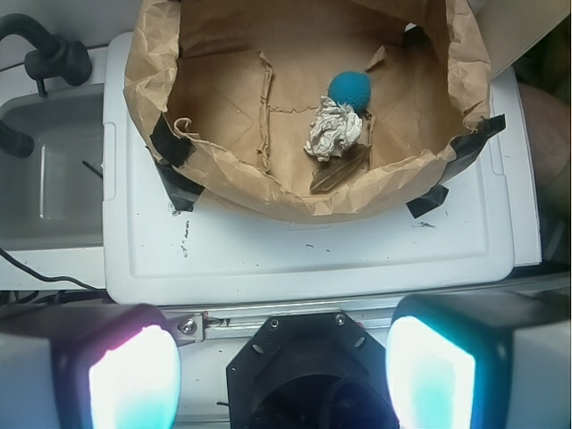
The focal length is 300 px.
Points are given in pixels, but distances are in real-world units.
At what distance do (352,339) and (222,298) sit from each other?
0.125 metres

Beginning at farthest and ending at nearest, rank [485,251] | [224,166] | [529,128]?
[529,128], [485,251], [224,166]

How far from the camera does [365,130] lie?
0.958 ft

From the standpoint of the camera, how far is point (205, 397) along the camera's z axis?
0.280m

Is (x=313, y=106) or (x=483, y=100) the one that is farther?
(x=313, y=106)

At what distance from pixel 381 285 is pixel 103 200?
0.295 m

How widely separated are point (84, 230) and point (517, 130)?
0.486 m

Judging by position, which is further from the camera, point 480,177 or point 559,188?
point 559,188

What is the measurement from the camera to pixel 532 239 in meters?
0.287

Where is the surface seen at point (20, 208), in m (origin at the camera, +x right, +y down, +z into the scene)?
(-0.293, -0.012, 0.321)

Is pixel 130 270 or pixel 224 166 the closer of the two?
pixel 224 166

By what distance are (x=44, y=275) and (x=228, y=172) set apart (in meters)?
0.268

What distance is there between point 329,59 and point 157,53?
18.2 cm

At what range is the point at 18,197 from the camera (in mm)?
323

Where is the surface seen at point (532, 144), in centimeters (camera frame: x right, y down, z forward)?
(35.7, -10.2, 37.2)

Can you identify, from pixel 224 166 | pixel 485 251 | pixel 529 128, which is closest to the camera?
pixel 224 166

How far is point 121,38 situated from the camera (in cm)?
31.5

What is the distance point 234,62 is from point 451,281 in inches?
12.24

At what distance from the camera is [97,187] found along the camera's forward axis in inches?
12.76

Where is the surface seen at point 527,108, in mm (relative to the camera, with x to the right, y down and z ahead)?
(355, -153, 373)

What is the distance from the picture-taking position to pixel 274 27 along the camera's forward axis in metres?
0.289

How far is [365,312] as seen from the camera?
0.928 feet

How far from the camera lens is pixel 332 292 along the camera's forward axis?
28.6 cm
